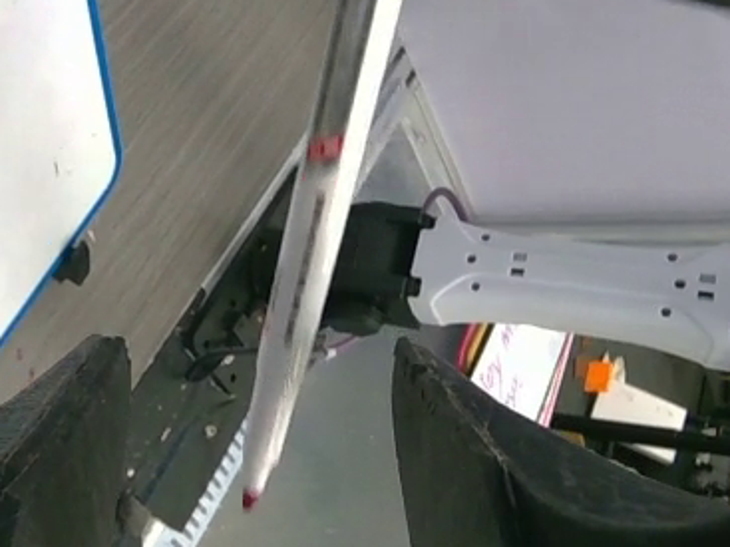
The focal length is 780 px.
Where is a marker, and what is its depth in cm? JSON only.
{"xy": [327, 166], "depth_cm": 13.4}
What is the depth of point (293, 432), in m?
0.66
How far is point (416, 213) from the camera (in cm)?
51.8
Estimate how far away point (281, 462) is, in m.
0.65
